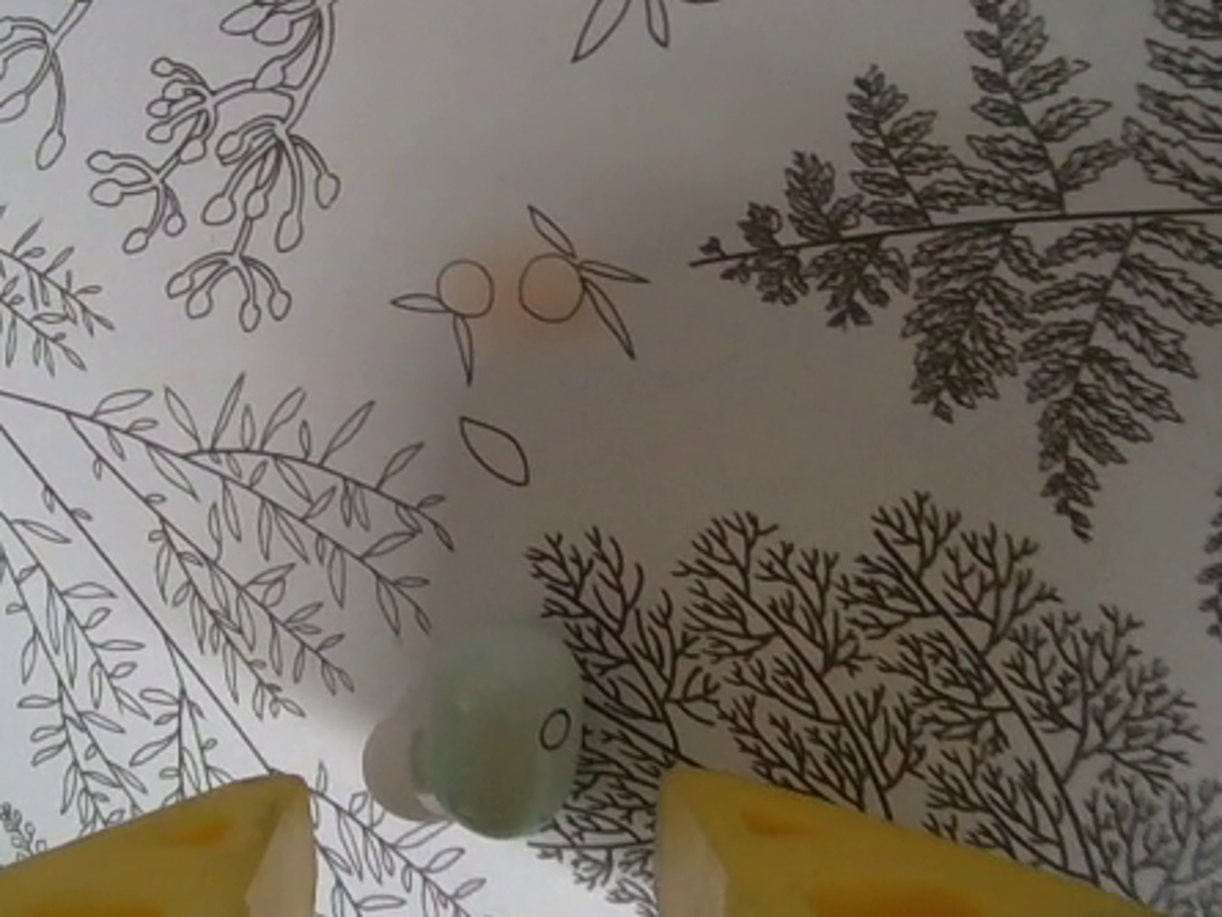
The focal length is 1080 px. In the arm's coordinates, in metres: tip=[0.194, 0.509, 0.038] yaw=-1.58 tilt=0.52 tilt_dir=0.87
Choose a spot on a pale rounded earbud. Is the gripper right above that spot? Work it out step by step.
Pale rounded earbud: pixel (476, 734)
Where the gripper would land: (521, 772)
Offset right in the picture ≈ -0.005 m
Offset up in the picture ≈ 0.003 m
Picture right, in the arm's axes = (cos(yaw), sin(yaw)) = (cos(-1.58), sin(-1.58)) = (-0.009, -1.000)
Picture up, in the arm's axes = (-sin(yaw), cos(yaw)) = (1.000, -0.009)
Move = offset right × picture right + offset up × picture up = -0.005 × (-0.009, -1.000) + 0.003 × (1.000, -0.009) = (0.003, 0.005) m
Goal = tip + move = (0.194, 0.509) + (0.003, 0.005) = (0.197, 0.514) m
Distance to move = √(0.003² + 0.005²) = 0.006 m
Lined up (within 0.02 m)? 0.006 < 0.02, so yes
